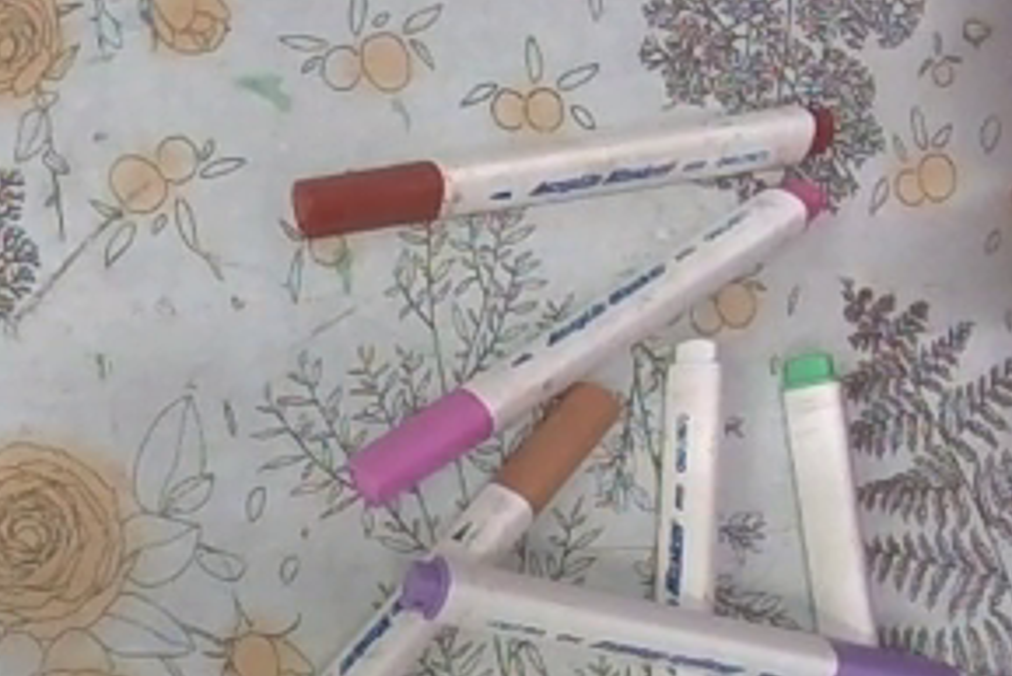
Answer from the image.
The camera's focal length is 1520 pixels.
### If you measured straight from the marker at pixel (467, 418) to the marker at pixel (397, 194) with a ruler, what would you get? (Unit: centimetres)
4.9

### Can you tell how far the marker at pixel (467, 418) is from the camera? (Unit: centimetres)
31.7

